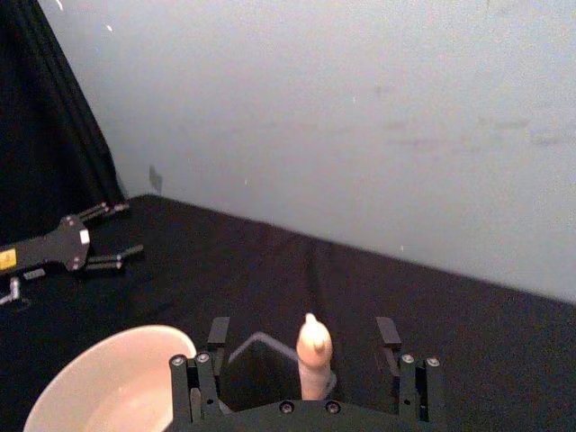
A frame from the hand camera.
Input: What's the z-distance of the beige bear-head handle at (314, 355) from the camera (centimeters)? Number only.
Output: 16
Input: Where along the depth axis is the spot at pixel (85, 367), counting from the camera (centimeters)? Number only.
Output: 31
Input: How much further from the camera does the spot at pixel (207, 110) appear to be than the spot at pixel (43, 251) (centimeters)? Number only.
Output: 23
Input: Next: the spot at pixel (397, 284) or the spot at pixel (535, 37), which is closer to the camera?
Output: spot at pixel (535, 37)
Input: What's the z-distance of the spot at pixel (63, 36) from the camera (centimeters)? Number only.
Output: 82
